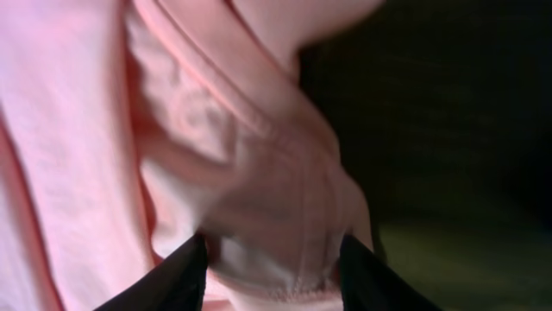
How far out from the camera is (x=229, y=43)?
0.309ft

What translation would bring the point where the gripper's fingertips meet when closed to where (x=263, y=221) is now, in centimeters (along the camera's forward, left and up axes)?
(0.5, 0.3, 1.1)

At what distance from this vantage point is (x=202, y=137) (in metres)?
0.103

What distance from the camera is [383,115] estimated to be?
9.5 centimetres

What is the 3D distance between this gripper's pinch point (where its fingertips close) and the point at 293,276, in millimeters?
13

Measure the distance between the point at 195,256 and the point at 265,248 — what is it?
2.8cm

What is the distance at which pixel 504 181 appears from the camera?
93 millimetres

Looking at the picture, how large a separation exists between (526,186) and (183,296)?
0.113 m

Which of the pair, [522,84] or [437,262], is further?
[437,262]

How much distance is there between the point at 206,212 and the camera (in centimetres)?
10.2

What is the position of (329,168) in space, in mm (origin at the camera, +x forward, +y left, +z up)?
(99, -20, -5)

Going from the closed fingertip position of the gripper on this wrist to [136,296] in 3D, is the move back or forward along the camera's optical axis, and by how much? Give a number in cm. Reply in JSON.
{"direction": "back", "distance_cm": 3.8}

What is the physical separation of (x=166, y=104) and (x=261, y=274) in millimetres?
72

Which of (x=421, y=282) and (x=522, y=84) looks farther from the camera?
(x=421, y=282)

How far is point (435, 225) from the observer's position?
102 mm

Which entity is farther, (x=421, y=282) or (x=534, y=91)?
(x=421, y=282)

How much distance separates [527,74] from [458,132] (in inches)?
0.98

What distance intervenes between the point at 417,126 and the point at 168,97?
0.291ft

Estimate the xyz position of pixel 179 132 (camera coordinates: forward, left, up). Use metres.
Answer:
(0.106, 0.035, 0.008)

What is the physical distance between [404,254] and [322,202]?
0.133ft

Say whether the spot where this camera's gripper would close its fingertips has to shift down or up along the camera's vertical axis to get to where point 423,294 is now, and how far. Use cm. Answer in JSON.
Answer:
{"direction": "down", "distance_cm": 2.1}

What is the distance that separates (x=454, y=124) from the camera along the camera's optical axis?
0.301 feet

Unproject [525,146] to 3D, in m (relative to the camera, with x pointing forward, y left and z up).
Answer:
(0.090, -0.082, 0.002)

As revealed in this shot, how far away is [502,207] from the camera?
0.313 ft

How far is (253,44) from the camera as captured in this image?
93 mm
